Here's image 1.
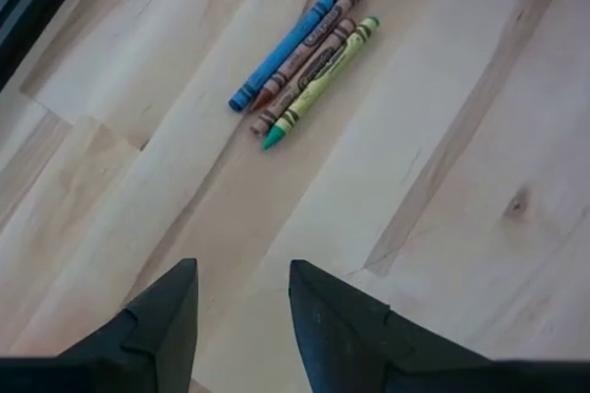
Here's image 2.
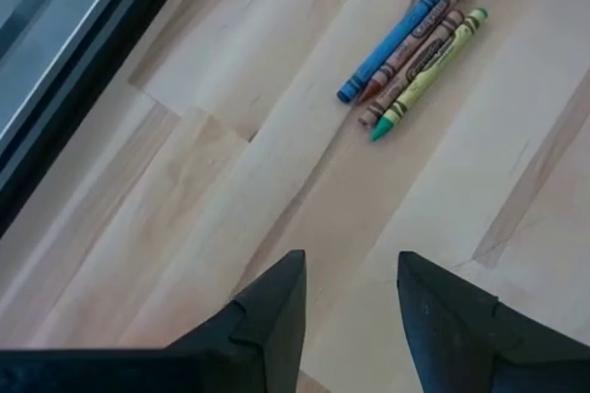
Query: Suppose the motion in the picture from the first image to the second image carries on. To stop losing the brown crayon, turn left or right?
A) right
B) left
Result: A) right
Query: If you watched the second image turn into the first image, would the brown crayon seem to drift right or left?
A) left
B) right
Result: A) left
